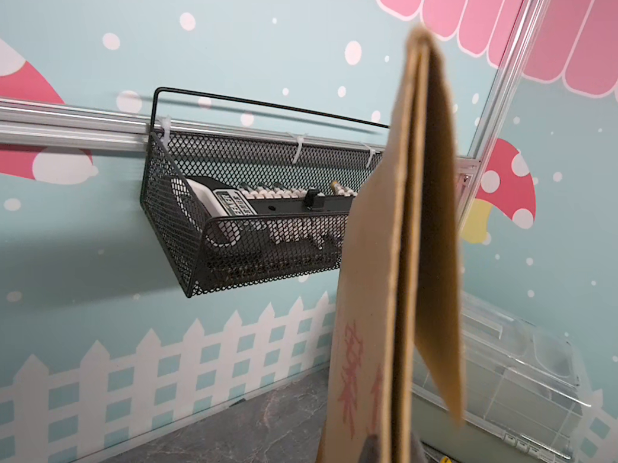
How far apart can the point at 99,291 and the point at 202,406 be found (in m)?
0.281

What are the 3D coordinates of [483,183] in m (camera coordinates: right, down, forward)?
(0.404, -0.104, 0.857)

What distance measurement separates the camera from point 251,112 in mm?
542

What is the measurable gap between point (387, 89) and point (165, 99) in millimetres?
348

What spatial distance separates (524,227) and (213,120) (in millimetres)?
642

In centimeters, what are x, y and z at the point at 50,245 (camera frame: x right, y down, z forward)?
(-26.1, 1.4, 48.0)

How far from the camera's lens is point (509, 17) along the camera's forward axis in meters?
0.752

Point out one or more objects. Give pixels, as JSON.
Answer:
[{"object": "bag", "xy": [437, 257]}]

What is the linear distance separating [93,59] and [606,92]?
78.1 cm

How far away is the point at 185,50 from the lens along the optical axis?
1.546 ft

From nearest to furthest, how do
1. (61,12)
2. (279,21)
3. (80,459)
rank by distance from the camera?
1. (61,12)
2. (279,21)
3. (80,459)

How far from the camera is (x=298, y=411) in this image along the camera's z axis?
0.714 m

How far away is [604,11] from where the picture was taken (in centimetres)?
64.1

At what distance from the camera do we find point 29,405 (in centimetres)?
54.2

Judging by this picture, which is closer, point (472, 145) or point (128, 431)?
point (128, 431)

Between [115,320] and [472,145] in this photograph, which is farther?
[472,145]

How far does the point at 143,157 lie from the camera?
495 mm

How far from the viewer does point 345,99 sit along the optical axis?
61.6cm
